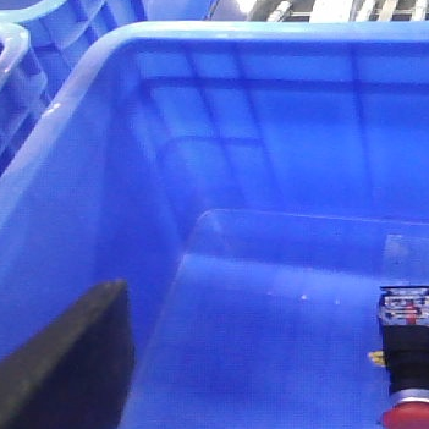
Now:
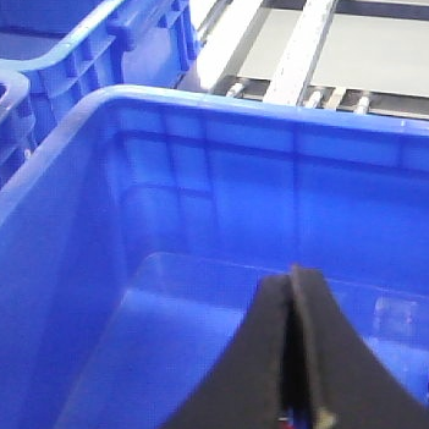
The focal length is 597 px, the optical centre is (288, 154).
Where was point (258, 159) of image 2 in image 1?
[312, 94]
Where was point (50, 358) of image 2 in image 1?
hidden
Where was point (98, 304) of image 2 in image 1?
[151, 279]
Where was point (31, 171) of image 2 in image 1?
[38, 144]
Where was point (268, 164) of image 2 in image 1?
[324, 98]
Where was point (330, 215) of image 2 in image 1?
[408, 151]
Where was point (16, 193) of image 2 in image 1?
[23, 175]
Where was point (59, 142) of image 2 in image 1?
[68, 104]
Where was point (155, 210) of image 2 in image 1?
[201, 165]
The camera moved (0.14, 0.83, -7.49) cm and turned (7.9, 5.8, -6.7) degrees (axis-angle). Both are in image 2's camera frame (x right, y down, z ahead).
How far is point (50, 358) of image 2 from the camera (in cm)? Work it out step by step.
In image 1: hidden, so can't triangulate
Depth ≈ 36.9 cm
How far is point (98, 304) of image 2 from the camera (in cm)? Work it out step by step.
In image 1: (151, 279)
Lens distortion: small
Without the rotation = (151, 279) rotated by (-7.9, -5.8, 6.7) degrees = (59, 351)
Shift in y = 351 − 304 = 47 px
Pixels from centre = 351 − 154 = 197 px
Depth = (focal length × move down − pixels from centre × move ahead) / shift = (597 × 0.83 − 197 × (-7.49)) / 47 = (495.51 − (-1475.53)) / 47 = 1971.04 / 47 = 41.9 cm
